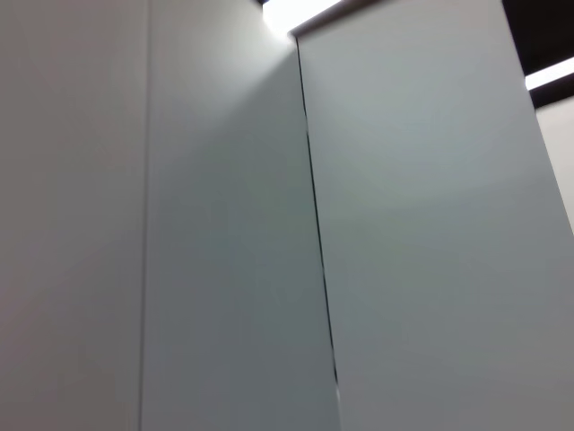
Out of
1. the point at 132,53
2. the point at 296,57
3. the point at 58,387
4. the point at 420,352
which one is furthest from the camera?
the point at 296,57

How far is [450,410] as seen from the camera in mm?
847

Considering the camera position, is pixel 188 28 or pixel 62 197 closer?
pixel 62 197

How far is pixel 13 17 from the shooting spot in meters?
0.595

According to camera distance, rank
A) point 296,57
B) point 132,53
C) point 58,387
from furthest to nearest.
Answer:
1. point 296,57
2. point 132,53
3. point 58,387

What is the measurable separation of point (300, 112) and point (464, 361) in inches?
21.70

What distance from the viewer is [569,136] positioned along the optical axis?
7.398ft

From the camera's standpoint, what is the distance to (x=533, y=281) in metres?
0.821

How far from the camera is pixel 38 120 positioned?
1.945 ft

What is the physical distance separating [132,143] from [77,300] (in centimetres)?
21.7

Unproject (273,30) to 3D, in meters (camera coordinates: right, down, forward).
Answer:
(-0.014, -0.367, 1.072)

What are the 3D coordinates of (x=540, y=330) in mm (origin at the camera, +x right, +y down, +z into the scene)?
(376, 164, 801)

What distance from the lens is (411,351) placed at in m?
0.901

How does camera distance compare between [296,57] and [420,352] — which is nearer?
[420,352]

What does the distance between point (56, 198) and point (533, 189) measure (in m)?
0.678

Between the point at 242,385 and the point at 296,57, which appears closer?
the point at 242,385

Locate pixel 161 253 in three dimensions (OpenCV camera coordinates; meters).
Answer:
(-0.151, 0.045, 0.694)

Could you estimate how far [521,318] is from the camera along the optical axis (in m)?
0.819

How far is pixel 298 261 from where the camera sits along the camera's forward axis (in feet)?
3.147

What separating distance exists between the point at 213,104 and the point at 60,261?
1.254 feet

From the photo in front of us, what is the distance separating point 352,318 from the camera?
972 millimetres

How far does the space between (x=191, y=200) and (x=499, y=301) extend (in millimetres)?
488

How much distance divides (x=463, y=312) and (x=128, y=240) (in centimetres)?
52.9
